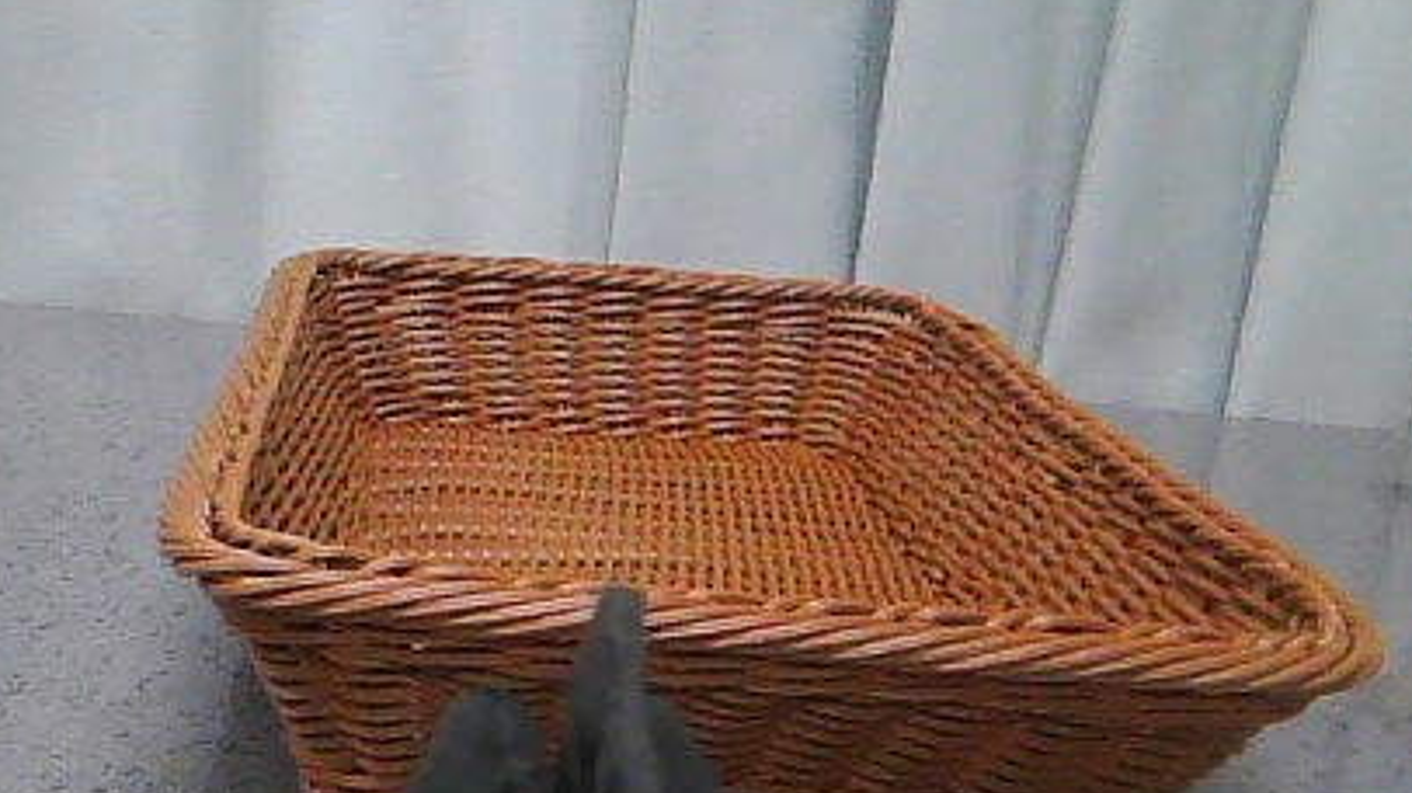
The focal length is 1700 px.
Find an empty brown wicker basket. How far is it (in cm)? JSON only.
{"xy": [749, 617], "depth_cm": 30.6}
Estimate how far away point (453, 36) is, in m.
0.759
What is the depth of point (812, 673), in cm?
31.1
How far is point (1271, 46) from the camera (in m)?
0.790
